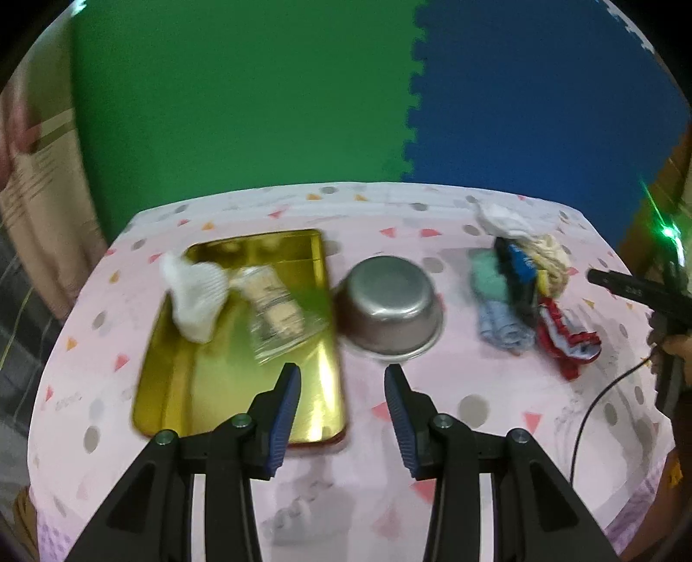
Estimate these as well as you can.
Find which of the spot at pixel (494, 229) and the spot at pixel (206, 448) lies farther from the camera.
the spot at pixel (494, 229)
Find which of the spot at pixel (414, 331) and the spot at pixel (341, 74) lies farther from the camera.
the spot at pixel (341, 74)
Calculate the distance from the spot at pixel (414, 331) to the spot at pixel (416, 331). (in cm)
roughly 0.3 cm
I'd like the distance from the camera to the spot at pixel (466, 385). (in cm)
roughly 22.4 cm
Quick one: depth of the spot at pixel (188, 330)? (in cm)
roughly 24.0 cm
